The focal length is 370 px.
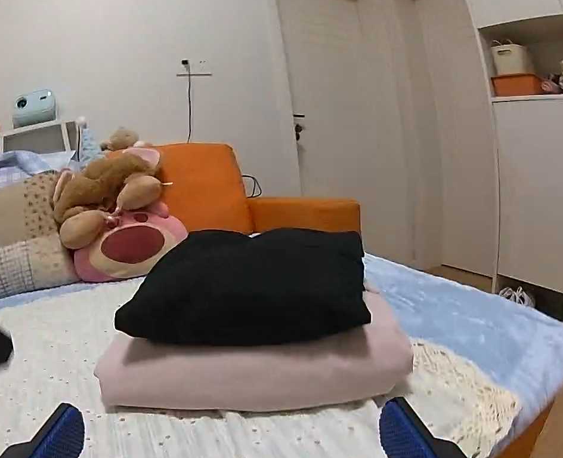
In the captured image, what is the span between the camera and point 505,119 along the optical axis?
135.0 centimetres

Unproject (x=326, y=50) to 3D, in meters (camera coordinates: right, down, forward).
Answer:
(0.301, -1.112, 2.079)

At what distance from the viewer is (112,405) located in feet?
0.986

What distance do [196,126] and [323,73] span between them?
926mm

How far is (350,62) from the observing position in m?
2.178

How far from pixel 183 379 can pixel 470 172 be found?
2270 mm

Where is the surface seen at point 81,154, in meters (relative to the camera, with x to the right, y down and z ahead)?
(-0.665, -0.281, 1.105)

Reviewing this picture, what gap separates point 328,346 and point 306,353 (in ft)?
0.064

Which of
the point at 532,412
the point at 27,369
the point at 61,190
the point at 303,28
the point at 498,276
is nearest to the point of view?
the point at 532,412

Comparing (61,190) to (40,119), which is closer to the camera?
(61,190)

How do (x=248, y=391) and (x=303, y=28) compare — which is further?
(x=303, y=28)

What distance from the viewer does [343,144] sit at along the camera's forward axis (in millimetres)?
2140

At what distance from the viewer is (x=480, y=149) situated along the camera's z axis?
1.991 m

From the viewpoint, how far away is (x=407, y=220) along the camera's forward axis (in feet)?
7.375

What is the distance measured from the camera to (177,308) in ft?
0.971

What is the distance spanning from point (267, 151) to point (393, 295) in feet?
4.392

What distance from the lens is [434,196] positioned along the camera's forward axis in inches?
89.62

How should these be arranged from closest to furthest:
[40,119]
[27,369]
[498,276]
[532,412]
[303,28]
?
[532,412] → [27,369] → [40,119] → [498,276] → [303,28]

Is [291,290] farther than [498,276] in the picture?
No

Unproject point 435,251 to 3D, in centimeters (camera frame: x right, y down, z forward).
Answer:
(104.7, 11.7, 233.7)

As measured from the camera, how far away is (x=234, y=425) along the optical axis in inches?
10.50

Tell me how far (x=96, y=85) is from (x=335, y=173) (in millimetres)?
1350

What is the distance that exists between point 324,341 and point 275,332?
0.043 m
